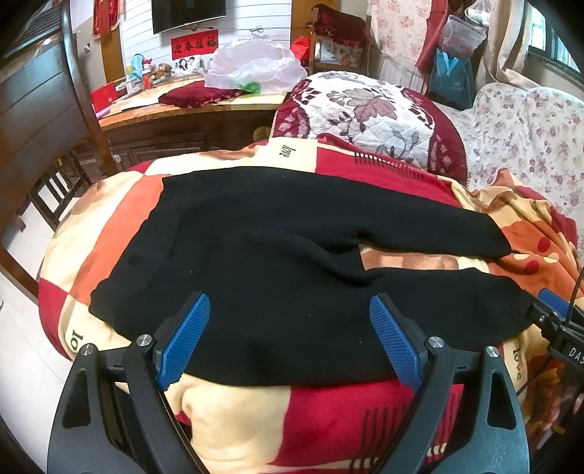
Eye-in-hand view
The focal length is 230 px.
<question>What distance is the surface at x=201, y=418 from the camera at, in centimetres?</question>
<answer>12.6</answer>
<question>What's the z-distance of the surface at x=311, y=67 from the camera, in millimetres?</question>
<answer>1131</answer>
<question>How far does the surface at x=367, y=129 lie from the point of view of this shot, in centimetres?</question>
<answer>44.6</answer>
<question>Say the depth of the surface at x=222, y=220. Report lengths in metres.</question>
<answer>0.254</answer>
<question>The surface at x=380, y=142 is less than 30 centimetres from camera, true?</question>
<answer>no</answer>
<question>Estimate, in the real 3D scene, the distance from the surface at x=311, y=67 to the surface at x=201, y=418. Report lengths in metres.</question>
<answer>1.607</answer>
